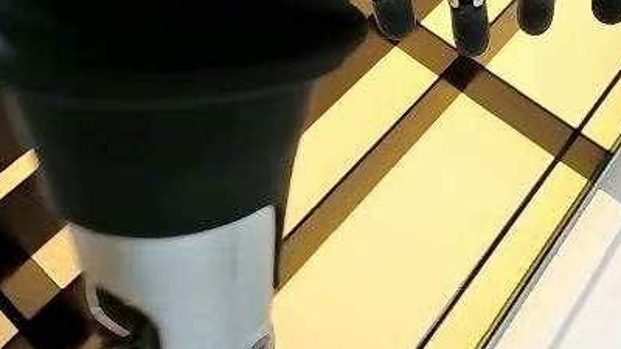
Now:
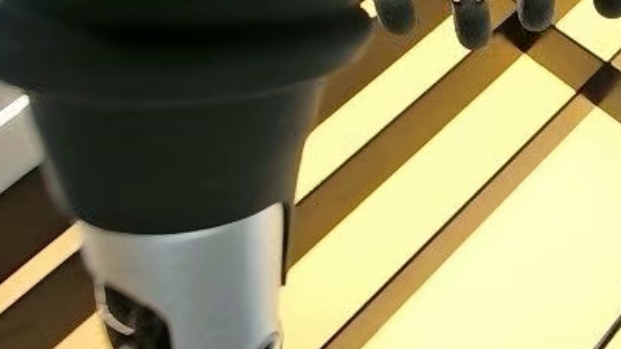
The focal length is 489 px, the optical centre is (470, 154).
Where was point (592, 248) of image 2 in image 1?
[451, 214]
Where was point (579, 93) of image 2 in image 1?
[441, 79]
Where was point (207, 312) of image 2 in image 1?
on the gripper
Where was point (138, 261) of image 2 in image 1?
on the gripper
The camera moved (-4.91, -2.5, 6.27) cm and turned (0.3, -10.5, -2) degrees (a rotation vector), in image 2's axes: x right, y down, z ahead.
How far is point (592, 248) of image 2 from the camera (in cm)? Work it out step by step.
Same point in image 1: (451, 214)
Lens distortion: small
With the camera's turn undone = (451, 214) rotated by (-0.3, 10.5, 2) degrees = (539, 218)
Shift in x = 539 − 592 = -53 px
Pixels from centre = 539 − 470 = 69 px
Depth = (focal length × move right − pixels from centre × move ahead) / shift = (489 × (-4.91) − 69 × 6.27) / (-53) = (-2400.99 − 432.63) / (-53) = -2833.62 / (-53) = 53.5 cm
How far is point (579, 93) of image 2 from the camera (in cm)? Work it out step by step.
Same point in image 1: (441, 79)
Lens distortion: small
With the camera's turn undone = (441, 79) rotated by (-0.3, 10.5, 2) degrees = (534, 82)
Shift in x = 534 − 579 = -45 px
Pixels from centre = 534 − 470 = 64 px
Depth = (focal length × move right − pixels from centre × move ahead) / shift = (489 × (-4.91) − 64 × 6.27) / (-45) = (-2400.99 − 401.28) / (-45) = -2802.27 / (-45) = 62.3 cm
